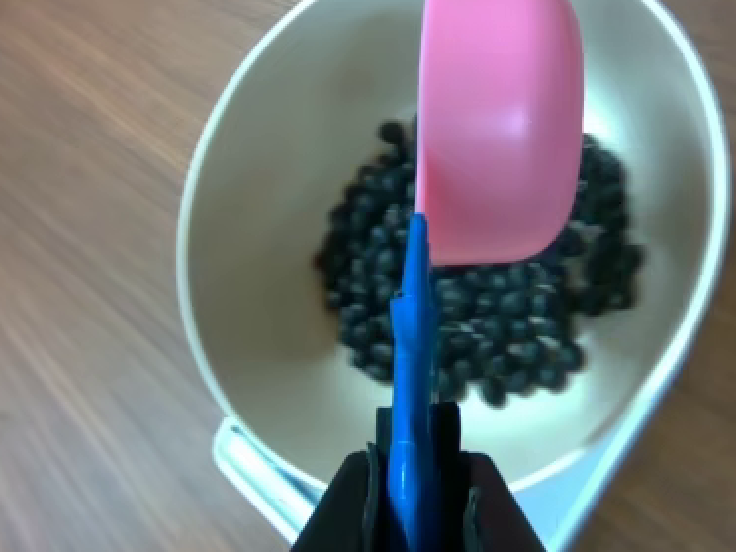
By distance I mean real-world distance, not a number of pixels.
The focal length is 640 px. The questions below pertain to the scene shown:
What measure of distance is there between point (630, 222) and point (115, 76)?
0.356 metres

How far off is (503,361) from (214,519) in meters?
0.184

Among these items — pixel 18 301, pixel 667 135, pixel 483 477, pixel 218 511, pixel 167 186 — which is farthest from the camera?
pixel 18 301

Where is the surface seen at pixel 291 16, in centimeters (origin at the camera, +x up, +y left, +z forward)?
(8.9, 2.6, 21.8)

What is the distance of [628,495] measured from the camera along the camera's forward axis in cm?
23.1

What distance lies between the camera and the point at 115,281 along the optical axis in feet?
1.282

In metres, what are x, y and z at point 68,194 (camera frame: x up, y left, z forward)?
(0.053, 0.193, 0.430)

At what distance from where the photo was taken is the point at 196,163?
22.6cm

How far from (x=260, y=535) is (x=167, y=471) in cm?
6.6

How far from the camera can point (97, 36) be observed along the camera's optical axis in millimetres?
449

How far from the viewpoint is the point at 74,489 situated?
14.78 inches

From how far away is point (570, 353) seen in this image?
20.9 centimetres

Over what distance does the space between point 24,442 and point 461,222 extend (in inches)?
14.34

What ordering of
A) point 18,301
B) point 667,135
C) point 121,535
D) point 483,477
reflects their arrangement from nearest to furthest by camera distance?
point 483,477 → point 667,135 → point 121,535 → point 18,301

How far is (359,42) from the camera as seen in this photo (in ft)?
0.749

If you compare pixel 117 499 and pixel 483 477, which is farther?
pixel 117 499

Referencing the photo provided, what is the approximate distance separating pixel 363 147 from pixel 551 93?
0.135 meters

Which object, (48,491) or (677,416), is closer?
(677,416)

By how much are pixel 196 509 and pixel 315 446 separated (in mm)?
161

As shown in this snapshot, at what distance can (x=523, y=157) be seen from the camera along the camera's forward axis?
5.13 inches

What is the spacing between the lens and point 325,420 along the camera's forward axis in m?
0.213

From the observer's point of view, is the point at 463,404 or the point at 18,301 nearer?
the point at 463,404

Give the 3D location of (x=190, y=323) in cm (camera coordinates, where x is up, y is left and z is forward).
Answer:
(-1.5, 5.6, 21.1)
